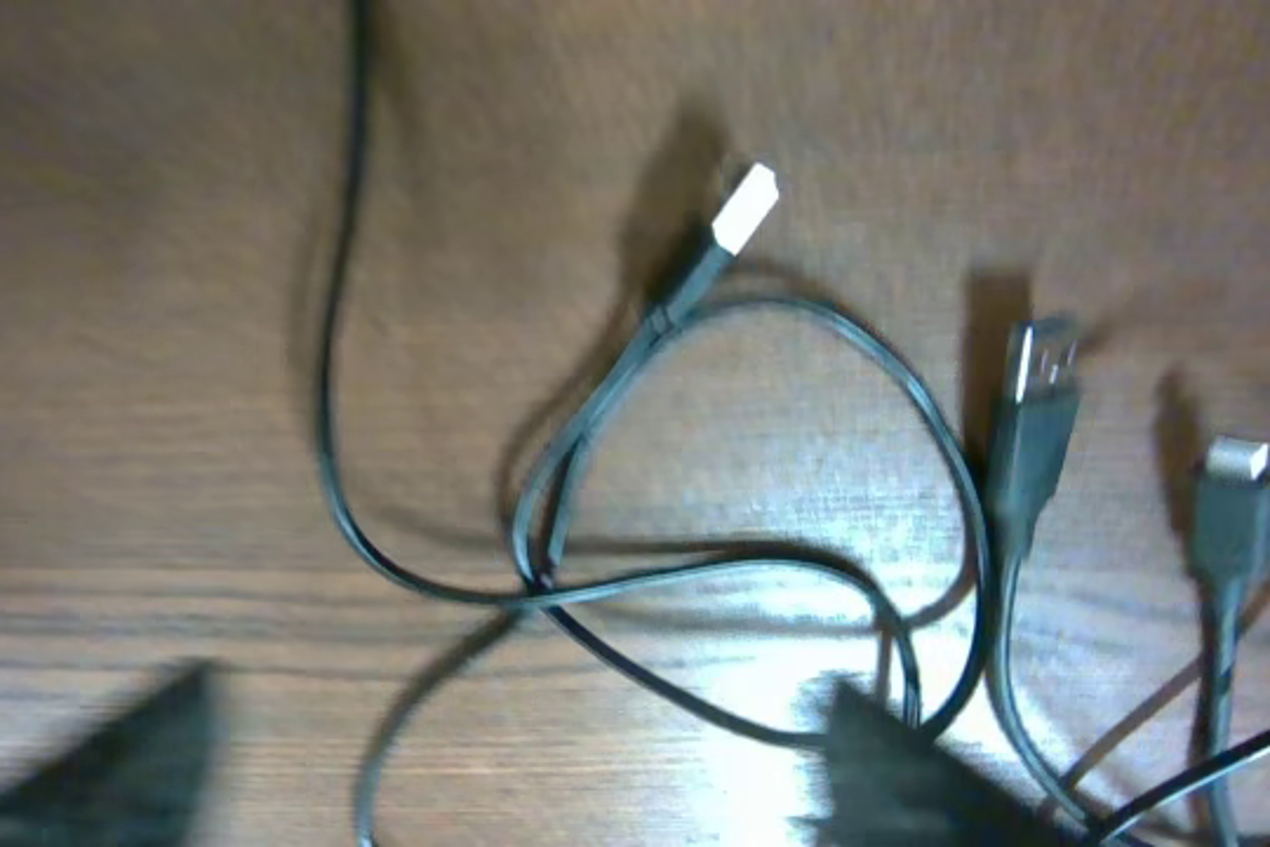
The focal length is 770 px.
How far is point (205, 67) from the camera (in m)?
0.142
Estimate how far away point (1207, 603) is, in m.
0.163
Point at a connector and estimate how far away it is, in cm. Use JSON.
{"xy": [1040, 391], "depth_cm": 14.5}
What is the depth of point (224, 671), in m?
0.180
